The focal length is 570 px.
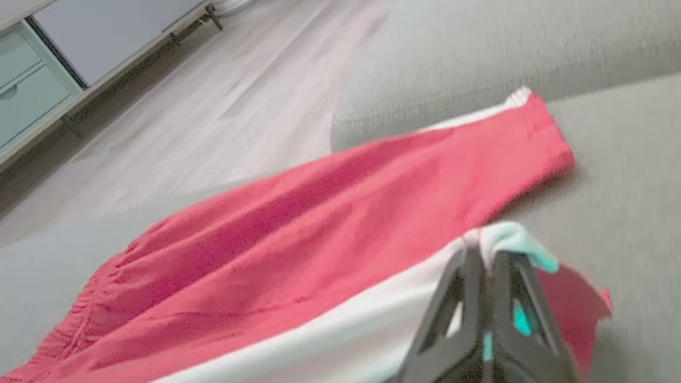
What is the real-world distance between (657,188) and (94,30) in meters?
2.693

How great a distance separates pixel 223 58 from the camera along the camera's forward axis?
274.0 cm

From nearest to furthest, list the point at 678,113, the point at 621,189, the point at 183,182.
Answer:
the point at 621,189
the point at 678,113
the point at 183,182

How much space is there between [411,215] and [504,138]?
8.5 cm

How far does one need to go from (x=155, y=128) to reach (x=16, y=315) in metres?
1.872

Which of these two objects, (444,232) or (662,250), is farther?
(444,232)

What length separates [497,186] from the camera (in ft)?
1.031

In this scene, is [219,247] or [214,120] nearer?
[219,247]

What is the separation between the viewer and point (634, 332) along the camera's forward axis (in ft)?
0.679

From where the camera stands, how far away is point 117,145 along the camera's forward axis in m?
2.327

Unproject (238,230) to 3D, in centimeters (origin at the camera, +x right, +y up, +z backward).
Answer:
(-6.0, -2.4, -37.1)

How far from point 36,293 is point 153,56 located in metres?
3.018

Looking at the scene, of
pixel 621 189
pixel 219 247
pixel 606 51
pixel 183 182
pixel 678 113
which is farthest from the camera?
pixel 183 182

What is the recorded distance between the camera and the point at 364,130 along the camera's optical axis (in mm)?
641

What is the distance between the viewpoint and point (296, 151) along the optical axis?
1.546m

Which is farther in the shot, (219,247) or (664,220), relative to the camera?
(219,247)

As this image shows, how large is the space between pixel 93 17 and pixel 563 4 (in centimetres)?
243.8

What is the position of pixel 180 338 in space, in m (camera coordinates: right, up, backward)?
(-0.078, -0.074, -0.306)

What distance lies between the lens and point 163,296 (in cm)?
35.9

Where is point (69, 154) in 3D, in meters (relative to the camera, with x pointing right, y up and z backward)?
(-1.039, 0.140, -2.543)

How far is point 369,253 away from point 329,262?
0.022 meters

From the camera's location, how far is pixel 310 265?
321 millimetres

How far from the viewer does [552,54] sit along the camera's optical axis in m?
0.530
